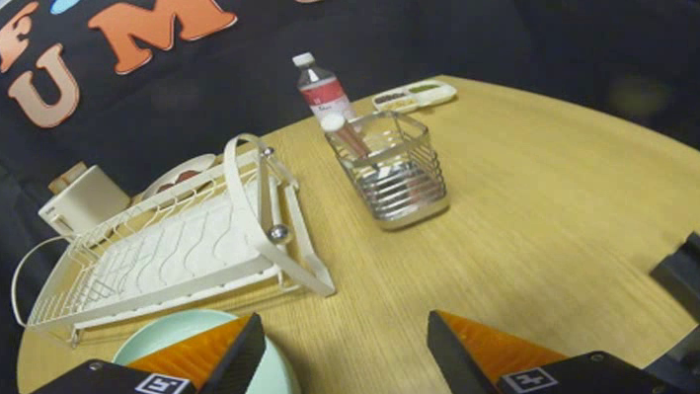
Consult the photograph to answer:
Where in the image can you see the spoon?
(347, 135)

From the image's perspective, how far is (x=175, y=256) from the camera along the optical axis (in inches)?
14.63

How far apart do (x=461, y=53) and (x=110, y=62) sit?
0.879m

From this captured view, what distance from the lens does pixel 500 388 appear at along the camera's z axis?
7.0cm

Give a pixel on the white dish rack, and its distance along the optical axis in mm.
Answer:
(176, 247), 385 mm

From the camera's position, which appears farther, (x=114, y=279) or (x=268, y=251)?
(x=114, y=279)

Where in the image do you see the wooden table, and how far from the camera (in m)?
(543, 237), 0.221 m

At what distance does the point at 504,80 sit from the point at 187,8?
0.833m

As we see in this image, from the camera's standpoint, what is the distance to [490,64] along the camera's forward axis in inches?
29.56

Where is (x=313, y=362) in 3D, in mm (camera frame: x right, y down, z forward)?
(-24, 134, 199)

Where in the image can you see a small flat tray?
(415, 95)

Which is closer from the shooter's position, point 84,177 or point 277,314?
point 277,314

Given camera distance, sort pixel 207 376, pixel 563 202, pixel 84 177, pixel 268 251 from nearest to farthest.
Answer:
pixel 207 376
pixel 268 251
pixel 563 202
pixel 84 177

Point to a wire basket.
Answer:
[397,173]

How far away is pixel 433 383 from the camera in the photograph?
158mm

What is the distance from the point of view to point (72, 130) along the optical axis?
24.27 inches

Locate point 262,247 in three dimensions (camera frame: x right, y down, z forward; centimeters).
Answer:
(-5.4, 3.5, 19.1)

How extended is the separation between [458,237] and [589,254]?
111mm

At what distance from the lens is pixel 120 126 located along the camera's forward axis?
0.656 meters

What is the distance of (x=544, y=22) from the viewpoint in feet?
2.139

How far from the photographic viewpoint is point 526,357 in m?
0.087

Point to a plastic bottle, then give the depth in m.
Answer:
(320, 89), 0.448 m

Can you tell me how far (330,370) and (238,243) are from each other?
213 millimetres
